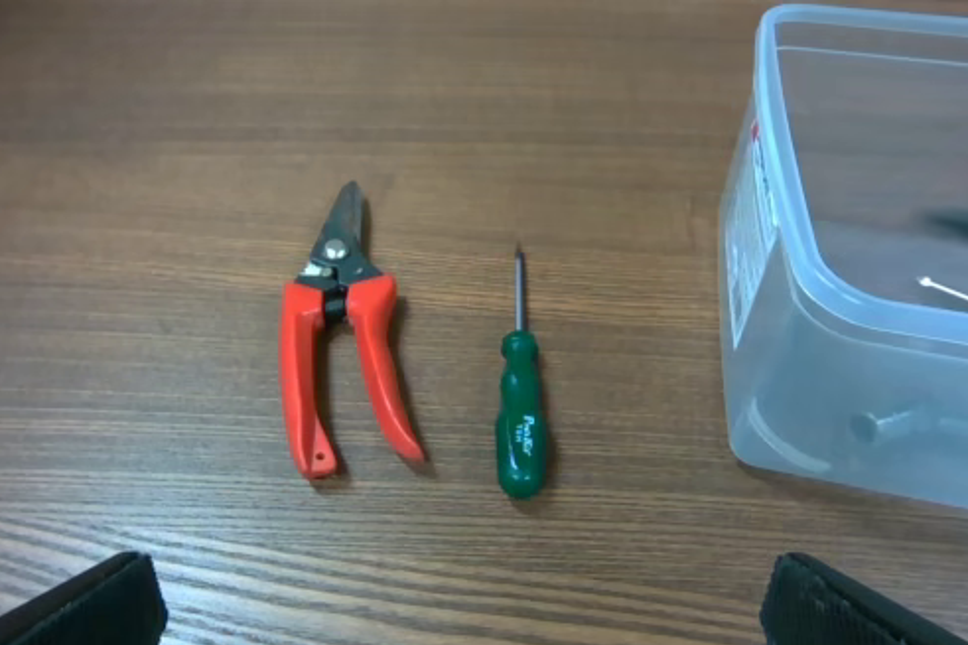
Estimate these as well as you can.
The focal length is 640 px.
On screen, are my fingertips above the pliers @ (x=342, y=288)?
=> No.
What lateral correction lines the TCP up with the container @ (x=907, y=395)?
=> I'd say 12.6 cm to the right.
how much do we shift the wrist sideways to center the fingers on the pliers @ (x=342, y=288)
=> It's 5.6 cm to the left.
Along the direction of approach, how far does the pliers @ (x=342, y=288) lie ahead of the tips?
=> The pliers @ (x=342, y=288): 20.0 cm.
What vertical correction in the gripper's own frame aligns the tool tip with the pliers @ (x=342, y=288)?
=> It's 2.7 cm down.
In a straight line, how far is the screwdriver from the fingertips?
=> I'd put it at 14.0 cm.
